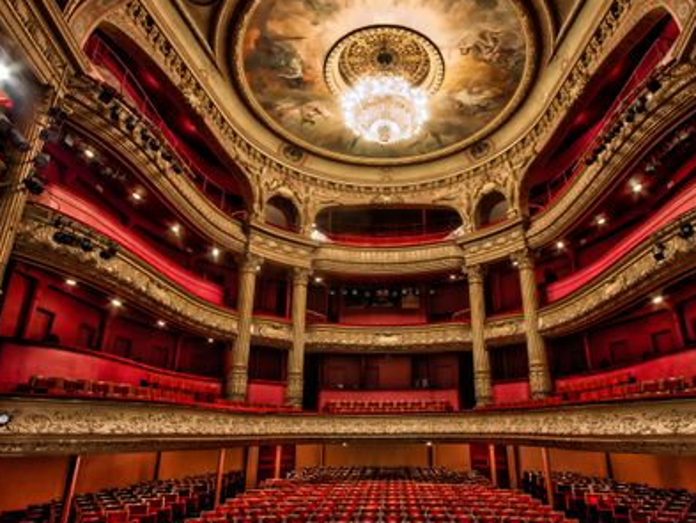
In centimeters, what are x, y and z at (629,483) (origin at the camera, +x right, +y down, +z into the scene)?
(699, 548, 1002)

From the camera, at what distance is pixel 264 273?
16356 mm

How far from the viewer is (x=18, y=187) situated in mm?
6943

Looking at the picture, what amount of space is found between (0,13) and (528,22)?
11347 mm

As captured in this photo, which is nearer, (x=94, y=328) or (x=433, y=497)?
(x=433, y=497)

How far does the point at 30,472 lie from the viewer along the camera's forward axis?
8.61 metres

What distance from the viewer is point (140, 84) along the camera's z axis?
1255 centimetres

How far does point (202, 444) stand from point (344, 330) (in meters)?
6.81

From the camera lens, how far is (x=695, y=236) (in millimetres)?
7269

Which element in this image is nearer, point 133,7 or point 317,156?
point 133,7

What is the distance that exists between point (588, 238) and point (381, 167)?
838 centimetres

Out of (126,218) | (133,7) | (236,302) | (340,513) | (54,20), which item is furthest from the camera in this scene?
(236,302)

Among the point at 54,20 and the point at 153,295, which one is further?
the point at 153,295

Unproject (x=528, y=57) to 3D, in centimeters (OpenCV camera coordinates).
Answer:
(539, -602, 1238)

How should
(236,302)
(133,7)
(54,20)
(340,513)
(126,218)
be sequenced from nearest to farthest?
(340,513) → (54,20) → (133,7) → (126,218) → (236,302)

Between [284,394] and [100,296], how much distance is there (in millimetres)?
6943

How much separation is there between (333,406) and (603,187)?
10.6 m

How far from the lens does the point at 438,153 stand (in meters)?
16.7

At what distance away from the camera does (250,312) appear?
553 inches

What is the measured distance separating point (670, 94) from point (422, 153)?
32.8 ft

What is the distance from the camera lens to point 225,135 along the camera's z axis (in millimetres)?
14369

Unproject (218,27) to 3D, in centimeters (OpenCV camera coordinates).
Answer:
(-345, -635, 1206)

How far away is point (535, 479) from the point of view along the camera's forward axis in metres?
11.2
